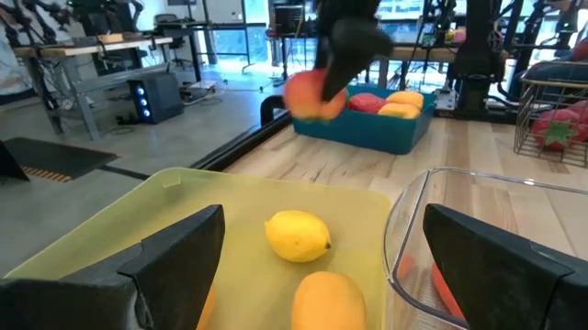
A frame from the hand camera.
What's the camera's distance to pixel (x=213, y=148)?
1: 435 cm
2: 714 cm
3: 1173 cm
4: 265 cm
4
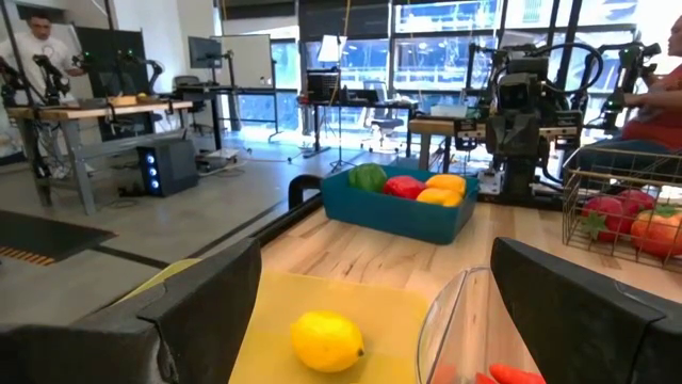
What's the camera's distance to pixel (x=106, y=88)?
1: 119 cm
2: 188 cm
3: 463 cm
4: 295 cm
4
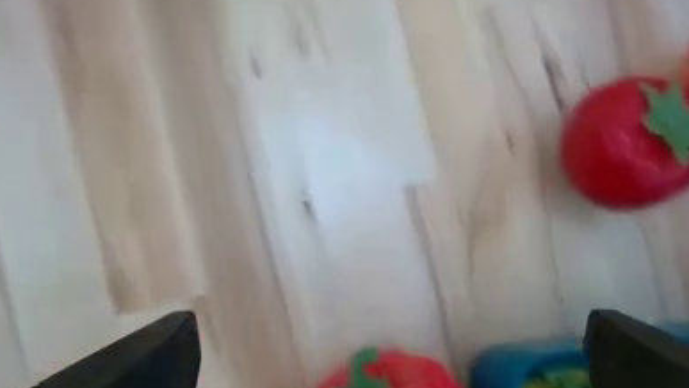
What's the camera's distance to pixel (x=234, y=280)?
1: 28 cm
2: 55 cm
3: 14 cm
1
